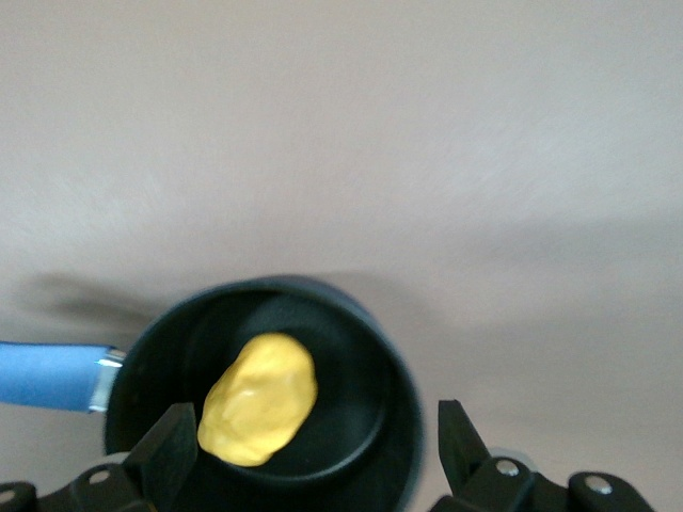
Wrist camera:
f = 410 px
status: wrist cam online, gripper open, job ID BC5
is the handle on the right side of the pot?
no, it's on the left
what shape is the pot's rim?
The rim is round.
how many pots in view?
one
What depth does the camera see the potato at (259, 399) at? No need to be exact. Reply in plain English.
That's 23cm.
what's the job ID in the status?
BC5
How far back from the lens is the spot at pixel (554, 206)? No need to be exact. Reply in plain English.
Looks like 28cm.
